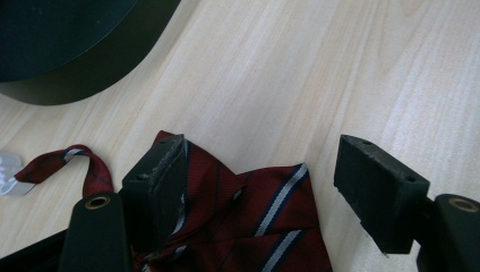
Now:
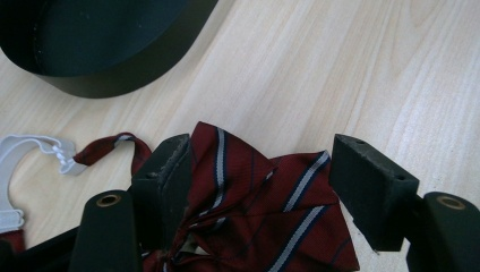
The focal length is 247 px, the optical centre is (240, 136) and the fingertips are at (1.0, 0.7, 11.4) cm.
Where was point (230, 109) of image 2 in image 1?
[197, 115]
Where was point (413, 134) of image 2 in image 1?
[405, 141]
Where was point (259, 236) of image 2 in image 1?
[226, 267]
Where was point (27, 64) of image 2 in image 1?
out of view
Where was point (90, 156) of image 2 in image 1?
[35, 174]
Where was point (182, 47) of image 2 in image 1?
[146, 44]
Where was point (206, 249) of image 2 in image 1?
out of view
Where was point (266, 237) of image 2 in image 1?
[235, 268]
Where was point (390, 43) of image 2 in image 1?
[377, 36]
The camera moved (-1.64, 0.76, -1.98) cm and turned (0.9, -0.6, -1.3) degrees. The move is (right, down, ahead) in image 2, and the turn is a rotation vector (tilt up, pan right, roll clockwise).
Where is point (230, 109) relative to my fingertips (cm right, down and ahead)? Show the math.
Same point in image 1: (197, 115)
Lens distortion: small
With the camera's turn undone = (197, 115) rotated by (-0.9, 0.6, 1.3) degrees = (200, 118)
Disparity in x = 200 - 230 = -30 px
Pixels from centre = 200 - 240 = -40 px
Depth = (focal length * move right - pixels from centre * move ahead) / disparity = (247 * (-1.64) - (-40) * (-1.98)) / (-30) = (-405.08 - 79.2) / (-30) = -484.28 / (-30) = 16.1 cm
Right of the camera = (x - centre x) * depth / focal length = (230 - 240) * 16.1 / 247 = -0.7 cm
Down from the camera = (y - centre y) * depth / focal length = (109 - 136) * 16.1 / 247 = -1.8 cm
Offset = (right, down, depth) - fingertips = (-0.7, -1.8, 16.1) - (1.0, 0.7, 11.4) = (-1.7, -2.5, 4.7) cm
Between the fingers? no
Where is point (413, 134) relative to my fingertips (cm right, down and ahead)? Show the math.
Same point in image 1: (405, 141)
Lens distortion: small
With the camera's turn undone = (405, 141) rotated by (-0.9, 0.6, 1.3) degrees = (409, 149)
Disparity in y = 149 - 134 = 15 px
Pixels from centre = 149 - 136 = 13 px
Depth = (focal length * move down - pixels from centre * move ahead) / disparity = (247 * 0.76 - 13 * (-1.98)) / 15 = (187.72 - (-25.74)) / 15 = 213.46 / 15 = 14.2 cm
Right of the camera ~ 10.1 cm
Down from the camera ~ -0.1 cm
Offset = (right, down, depth) - fingertips = (10.1, -0.1, 14.2) - (1.0, 0.7, 11.4) = (9.1, -0.8, 2.8) cm
Between the fingers? no
